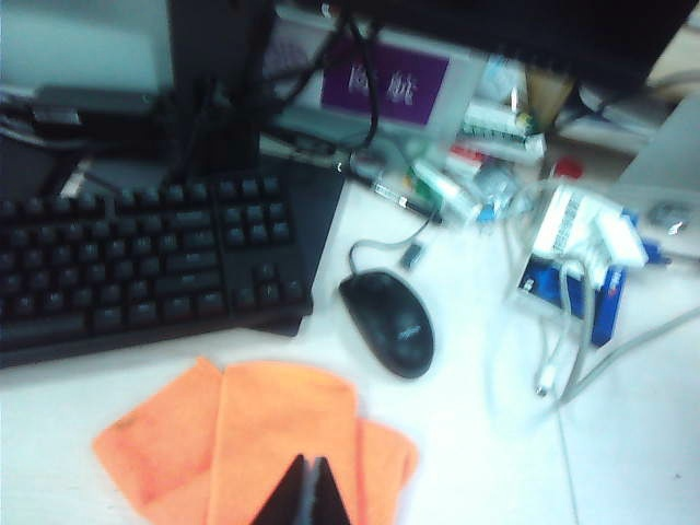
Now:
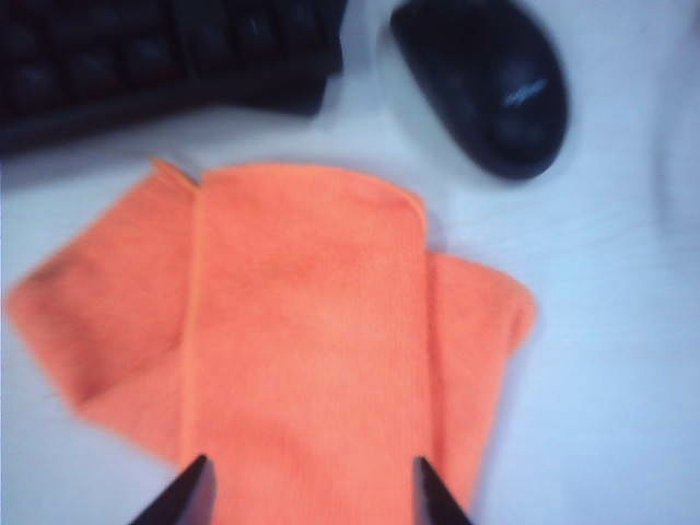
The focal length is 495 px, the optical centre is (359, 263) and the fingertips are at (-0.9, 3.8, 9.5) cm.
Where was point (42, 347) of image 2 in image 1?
[117, 470]
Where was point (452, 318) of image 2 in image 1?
[370, 458]
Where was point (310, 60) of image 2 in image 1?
[296, 308]
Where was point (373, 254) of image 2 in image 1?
[326, 417]
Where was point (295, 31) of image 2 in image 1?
[290, 292]
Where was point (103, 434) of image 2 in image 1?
out of view
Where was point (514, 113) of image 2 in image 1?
[405, 342]
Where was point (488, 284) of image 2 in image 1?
[391, 438]
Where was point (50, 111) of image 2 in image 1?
[147, 327]
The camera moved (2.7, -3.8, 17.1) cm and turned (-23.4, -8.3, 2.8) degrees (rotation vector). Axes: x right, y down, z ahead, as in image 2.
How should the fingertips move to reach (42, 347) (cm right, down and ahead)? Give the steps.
Match in image 1: (117, 470)
Lens distortion: small
Without the rotation = (117, 470) rotated by (23.4, 8.3, -2.8) degrees = (220, 260)
Parallax in x = 220 - 42 = 178 px
Pixels from centre = 220 - 359 = -139 px
Depth = (focal length * move right - pixels from centre * move ahead) / parallax = (495 * 2.7 - (-139) * 17.1) / 178 = (1336.5 - (-2376.9)) / 178 = 3713.4 / 178 = 20.9 cm
Right of the camera = (x - centre x) * depth / focal length = (42 - 359) * 20.9 / 495 = -13.4 cm
Down from the camera = (y - centre y) * depth / focal length = (347 - 263) * 20.9 / 495 = 3.5 cm
Offset = (right, down, depth) - fingertips = (-13.4, 3.5, 20.9) - (-0.9, 3.8, 9.5) = (-12.5, -0.3, 11.4) cm
If I closed now, would that point be between the fingertips? no
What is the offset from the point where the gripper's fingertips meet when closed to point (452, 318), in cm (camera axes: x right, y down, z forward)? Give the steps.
Match in image 1: (370, 458)
Lens distortion: small
Without the rotation = (370, 458) rotated by (23.4, 8.3, -2.8) degrees = (444, 245)
Parallax in y = 245 - 318 = -73 px
Pixels from centre = 245 - 263 = -18 px
Depth = (focal length * move down - pixels from centre * move ahead) / parallax = (495 * (-3.8) - (-18) * 17.1) / (-73) = (-1881 - (-307.8)) / (-73) = -1573.2 / (-73) = 21.6 cm
Right of the camera = (x - centre x) * depth / focal length = (452 - 359) * 21.6 / 495 = 4.1 cm
Down from the camera = (y - centre y) * depth / focal length = (318 - 263) * 21.6 / 495 = 2.4 cm
Offset = (right, down, depth) - fingertips = (4.1, 2.4, 21.6) - (-0.9, 3.8, 9.5) = (5.0, -1.4, 12.1) cm
If I closed now, would that point be between the fingertips? no
